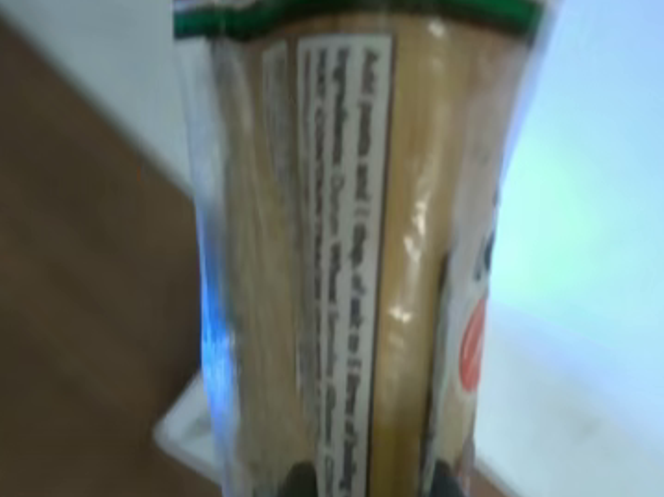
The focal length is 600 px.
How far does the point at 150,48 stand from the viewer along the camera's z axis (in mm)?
408

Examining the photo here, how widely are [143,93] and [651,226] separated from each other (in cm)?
33.8

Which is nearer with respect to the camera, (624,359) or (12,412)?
(12,412)

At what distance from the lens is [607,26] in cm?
25.4

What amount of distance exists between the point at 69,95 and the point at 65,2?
6.3 centimetres

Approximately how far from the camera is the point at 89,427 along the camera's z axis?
323mm

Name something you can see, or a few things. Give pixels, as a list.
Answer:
- pasta packet (357, 222)

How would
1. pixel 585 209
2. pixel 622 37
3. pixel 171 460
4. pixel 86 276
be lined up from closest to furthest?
pixel 622 37
pixel 585 209
pixel 171 460
pixel 86 276

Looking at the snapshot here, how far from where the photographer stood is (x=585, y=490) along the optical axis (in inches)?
16.28

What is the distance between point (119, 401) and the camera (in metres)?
0.337

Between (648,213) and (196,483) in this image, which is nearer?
(648,213)

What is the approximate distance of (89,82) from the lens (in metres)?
0.443

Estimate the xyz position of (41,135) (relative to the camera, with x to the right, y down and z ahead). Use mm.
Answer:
(-187, -72, 401)

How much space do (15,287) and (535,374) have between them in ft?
1.038

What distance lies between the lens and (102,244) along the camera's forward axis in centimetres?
38.2

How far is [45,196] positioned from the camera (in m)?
0.380

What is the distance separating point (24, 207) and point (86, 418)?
5.30 inches

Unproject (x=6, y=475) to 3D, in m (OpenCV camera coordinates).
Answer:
(-0.157, 0.110, 0.294)
